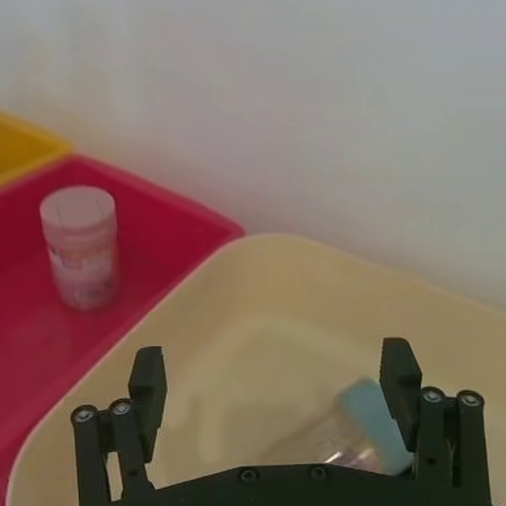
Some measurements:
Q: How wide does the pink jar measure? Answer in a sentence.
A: Edge to edge, the pink jar spans 4.3 cm.
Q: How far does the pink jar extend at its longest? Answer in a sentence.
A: The physical length of the pink jar comes to roughly 8.8 cm.
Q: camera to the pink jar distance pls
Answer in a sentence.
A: The z-distance from the camera to the pink jar is 34.1 cm.
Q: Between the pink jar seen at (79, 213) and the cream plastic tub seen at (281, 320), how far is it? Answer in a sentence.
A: A string stretched from the cream plastic tub seen at (281, 320) to the pink jar seen at (79, 213) would measure 16.1 cm.
